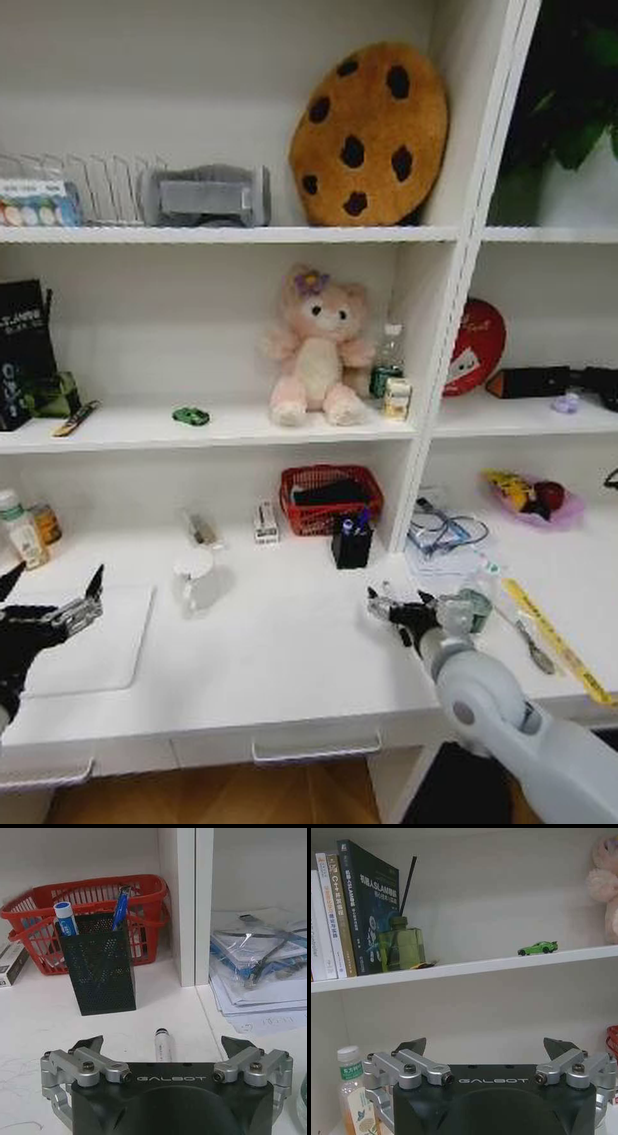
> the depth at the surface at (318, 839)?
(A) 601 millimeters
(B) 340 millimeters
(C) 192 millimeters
A
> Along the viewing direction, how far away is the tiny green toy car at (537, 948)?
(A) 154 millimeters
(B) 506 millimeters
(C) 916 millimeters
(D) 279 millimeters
B
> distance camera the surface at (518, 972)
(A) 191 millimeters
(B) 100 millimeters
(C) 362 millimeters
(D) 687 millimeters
D
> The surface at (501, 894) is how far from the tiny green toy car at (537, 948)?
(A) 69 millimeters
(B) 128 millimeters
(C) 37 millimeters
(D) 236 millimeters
D
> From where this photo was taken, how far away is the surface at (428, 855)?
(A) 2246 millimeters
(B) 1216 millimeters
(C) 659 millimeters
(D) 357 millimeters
C
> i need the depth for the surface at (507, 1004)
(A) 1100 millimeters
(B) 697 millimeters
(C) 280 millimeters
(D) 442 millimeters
B
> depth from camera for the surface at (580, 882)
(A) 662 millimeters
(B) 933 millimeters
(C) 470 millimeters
A
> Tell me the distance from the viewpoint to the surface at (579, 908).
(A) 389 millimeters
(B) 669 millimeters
B
